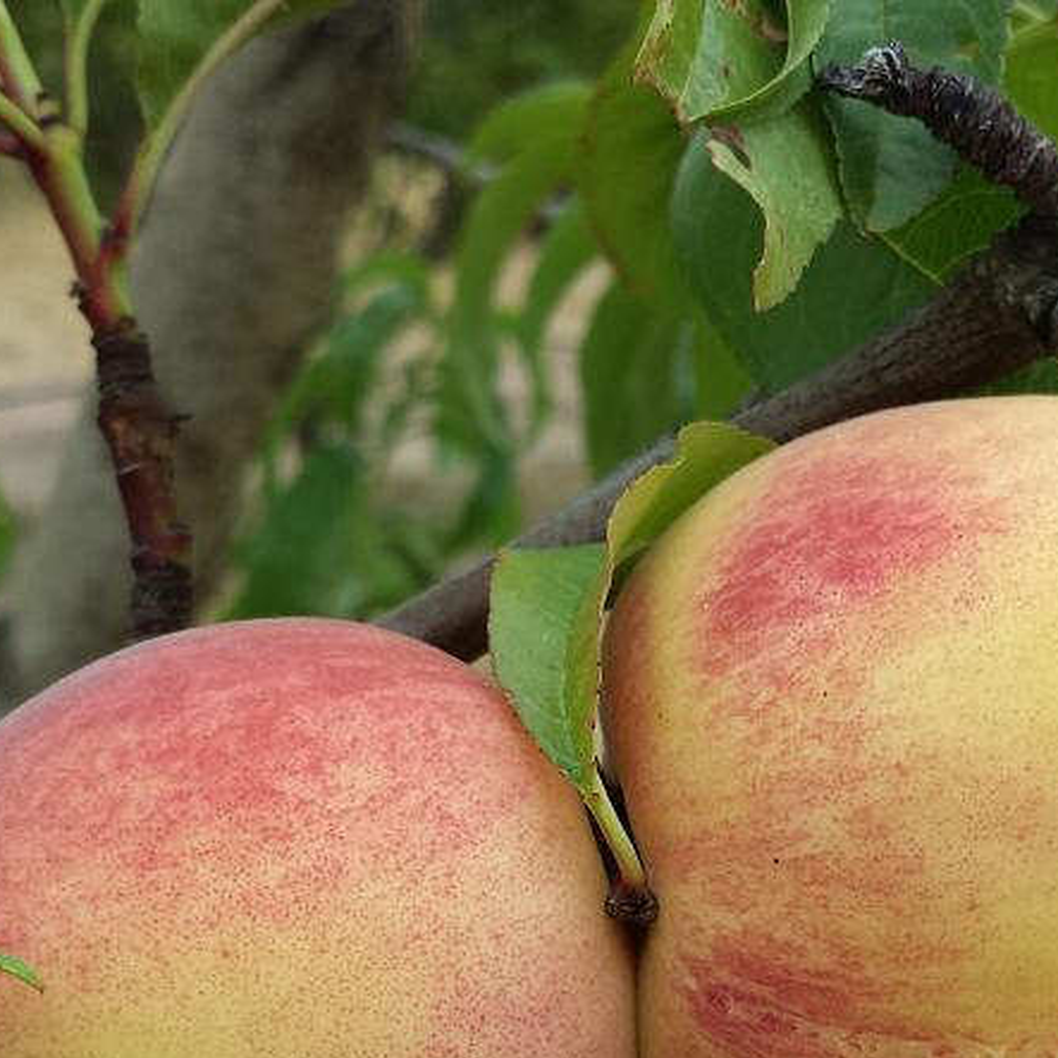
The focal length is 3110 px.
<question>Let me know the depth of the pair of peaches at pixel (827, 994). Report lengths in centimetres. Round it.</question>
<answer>Its depth is about 25 centimetres.</answer>
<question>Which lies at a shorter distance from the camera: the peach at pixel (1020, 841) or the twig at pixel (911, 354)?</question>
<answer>The closer one is the peach.</answer>
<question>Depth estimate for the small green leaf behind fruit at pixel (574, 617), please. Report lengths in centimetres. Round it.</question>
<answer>It's about 26 centimetres away.</answer>
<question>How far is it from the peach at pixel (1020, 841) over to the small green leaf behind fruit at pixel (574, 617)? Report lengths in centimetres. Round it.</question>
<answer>It's about 5 centimetres.</answer>
